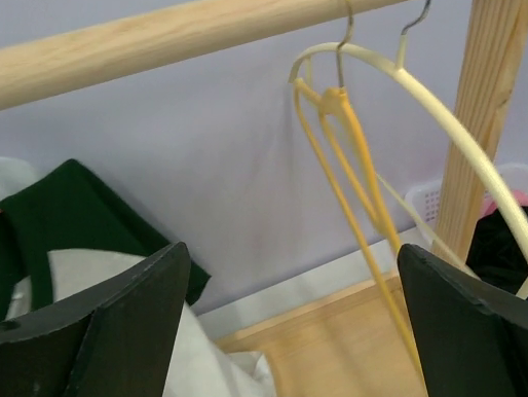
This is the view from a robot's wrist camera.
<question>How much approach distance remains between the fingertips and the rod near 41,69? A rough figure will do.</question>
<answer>97 mm</answer>
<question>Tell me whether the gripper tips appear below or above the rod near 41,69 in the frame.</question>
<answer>below</answer>
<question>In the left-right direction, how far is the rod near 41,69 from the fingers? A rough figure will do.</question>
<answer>left 130 mm</answer>
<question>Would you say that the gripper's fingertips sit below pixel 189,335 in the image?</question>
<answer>no</answer>
